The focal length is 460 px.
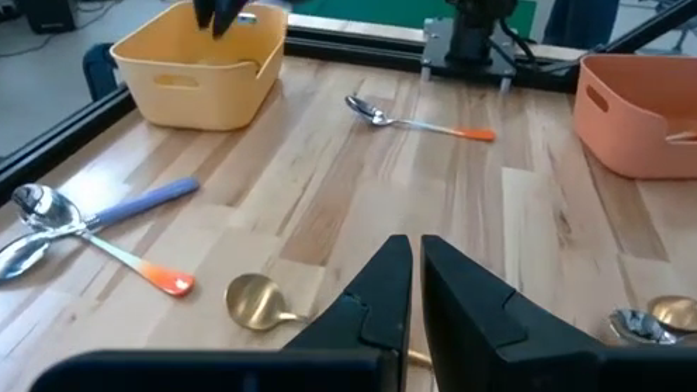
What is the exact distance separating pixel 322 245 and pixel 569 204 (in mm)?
228

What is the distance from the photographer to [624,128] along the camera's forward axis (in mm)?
402

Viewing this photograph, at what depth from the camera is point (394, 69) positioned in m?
0.629

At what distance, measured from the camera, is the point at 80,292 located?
1.050 ft

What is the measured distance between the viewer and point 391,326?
64 mm

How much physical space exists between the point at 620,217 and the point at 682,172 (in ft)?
0.326

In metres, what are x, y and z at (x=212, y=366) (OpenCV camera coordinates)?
(-0.010, 0.013, 0.036)

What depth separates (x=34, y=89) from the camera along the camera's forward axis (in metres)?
2.367

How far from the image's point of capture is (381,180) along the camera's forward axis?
427 millimetres

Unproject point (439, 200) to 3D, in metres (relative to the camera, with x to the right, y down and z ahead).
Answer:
(0.082, 0.004, 0.406)

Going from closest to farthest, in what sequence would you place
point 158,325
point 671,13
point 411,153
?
point 158,325 → point 411,153 → point 671,13

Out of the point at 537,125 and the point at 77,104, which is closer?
the point at 537,125

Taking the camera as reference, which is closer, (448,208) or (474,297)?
(474,297)

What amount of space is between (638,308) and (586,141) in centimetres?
21.4

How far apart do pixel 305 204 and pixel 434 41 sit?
0.375 metres

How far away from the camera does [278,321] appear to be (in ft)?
0.992

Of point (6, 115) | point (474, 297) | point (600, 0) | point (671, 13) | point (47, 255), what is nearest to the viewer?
point (474, 297)

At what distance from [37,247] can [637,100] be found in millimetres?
607

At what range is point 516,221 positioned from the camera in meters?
0.385

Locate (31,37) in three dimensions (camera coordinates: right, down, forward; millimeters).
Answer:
(-1990, -1002, 2922)

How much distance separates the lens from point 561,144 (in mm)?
484

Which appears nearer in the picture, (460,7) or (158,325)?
(158,325)

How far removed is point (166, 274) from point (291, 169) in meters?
0.155
